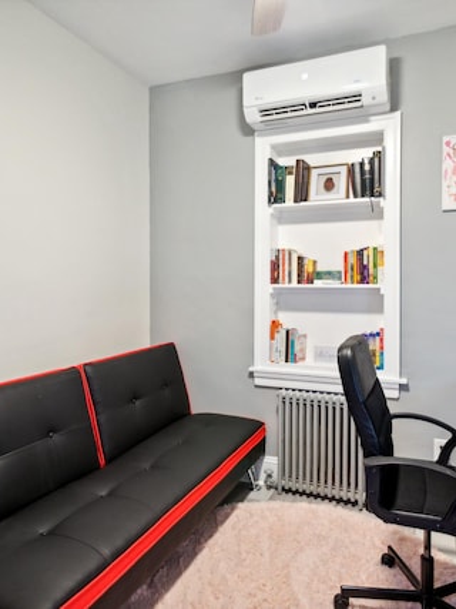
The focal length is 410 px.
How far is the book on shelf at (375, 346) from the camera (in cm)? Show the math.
Edge pixels: (369, 331), (384, 369)
Actual size ≈ 24.0 cm
Size in pixels = √((384 - 369)² + (369 - 331)²) = 41 px
Depth = focal length × actual size / size in pixels = 410 × 24.0 / 41 = 240.0 cm
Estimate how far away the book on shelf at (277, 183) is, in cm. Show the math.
Edge pixels: (273, 159), (273, 204)
Actual size ≈ 28.4 cm
Size in pixels = 204 - 159 = 45 px
Depth = focal length × actual size / size in pixels = 410 × 28.4 / 45 = 258.8 cm
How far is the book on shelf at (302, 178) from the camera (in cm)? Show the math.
Edge pixels: (302, 159), (301, 202)
Actual size ≈ 26.7 cm
Size in pixels = √((302 - 301)² + (202 - 159)²) = 43 px
Depth = focal length × actual size / size in pixels = 410 × 26.7 / 43 = 254.6 cm
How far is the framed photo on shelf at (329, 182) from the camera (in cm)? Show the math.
Edge pixels: (309, 183), (349, 183)
Actual size ≈ 24.4 cm
Size in pixels = 349 - 309 = 40 px
Depth = focal length × actual size / size in pixels = 410 × 24.4 / 40 = 250.1 cm
